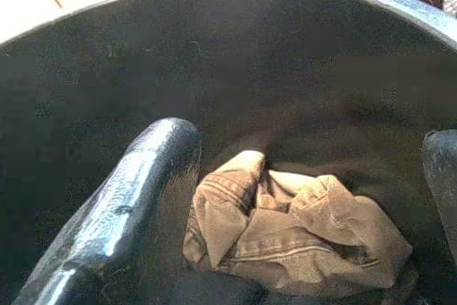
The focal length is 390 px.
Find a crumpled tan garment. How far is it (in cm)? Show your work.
Location: (295, 233)
Edges: (281, 294), (317, 176)
Size in pixels = sqrt((317 - 281)**2 + (294 - 176)**2) = 123 px
Real size ~ 7.6 cm
Distance from the camera = focal length * real size / size in pixels = 390 * 7.6 / 123 = 24.1 cm
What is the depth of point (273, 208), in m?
0.254
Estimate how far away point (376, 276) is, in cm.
20.9
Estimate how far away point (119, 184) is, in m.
0.066
